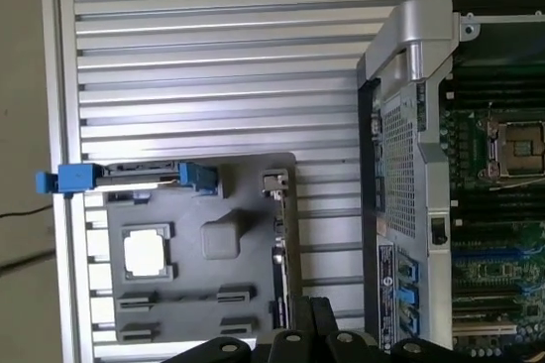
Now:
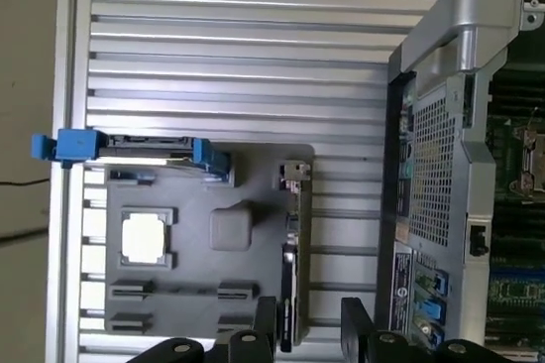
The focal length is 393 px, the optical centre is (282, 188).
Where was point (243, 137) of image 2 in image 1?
[228, 151]
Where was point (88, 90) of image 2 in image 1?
[81, 121]
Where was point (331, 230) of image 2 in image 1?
[318, 230]
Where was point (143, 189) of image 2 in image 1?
[140, 208]
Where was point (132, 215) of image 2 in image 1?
[132, 233]
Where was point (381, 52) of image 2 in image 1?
[349, 59]
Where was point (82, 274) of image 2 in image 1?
[91, 291]
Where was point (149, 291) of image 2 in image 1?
[154, 301]
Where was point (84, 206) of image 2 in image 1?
[87, 228]
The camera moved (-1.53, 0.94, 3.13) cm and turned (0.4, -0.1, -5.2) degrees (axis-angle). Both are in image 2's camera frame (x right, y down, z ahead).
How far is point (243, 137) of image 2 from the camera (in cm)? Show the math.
Match in image 1: (228, 151)
Lens distortion: small
Without the rotation = (228, 151) rotated by (-0.4, 0.1, 5.2) degrees = (232, 149)
Parallax in y = 149 - 137 = 12 px
Pixels from centre = 149 - 188 = -39 px
Depth = (focal length × move down - pixels from centre × move ahead) / parallax = (393 × 0.94 - (-39) × 3.13) / 12 = (369.42 - (-122.07)) / 12 = 491.49 / 12 = 41.0 cm
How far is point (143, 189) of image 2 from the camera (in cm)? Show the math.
Match in image 1: (140, 208)
Lens distortion: small
Without the rotation = (140, 208) rotated by (-0.4, 0.1, 5.2) degrees = (139, 198)
Parallax in y = 198 - 189 = 9 px, too small to triangulate
Depth ≈ 41.1 cm
